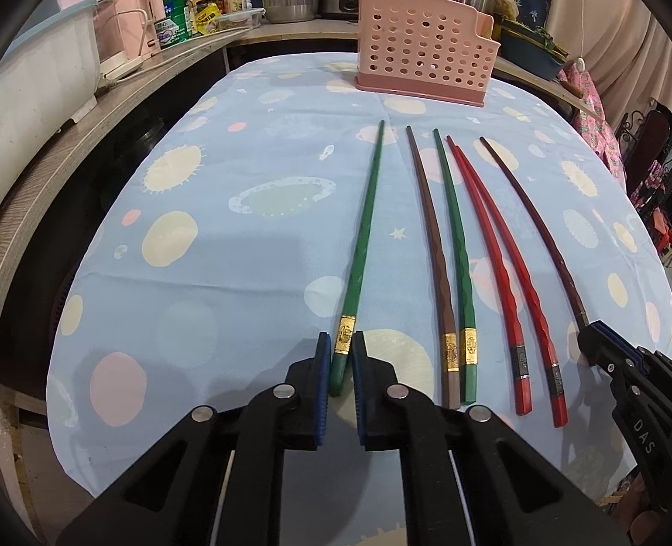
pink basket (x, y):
(421, 52)
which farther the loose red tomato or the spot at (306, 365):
can't see any loose red tomato
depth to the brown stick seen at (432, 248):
155 mm
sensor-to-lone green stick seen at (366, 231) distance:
161 mm
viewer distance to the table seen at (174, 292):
140 mm
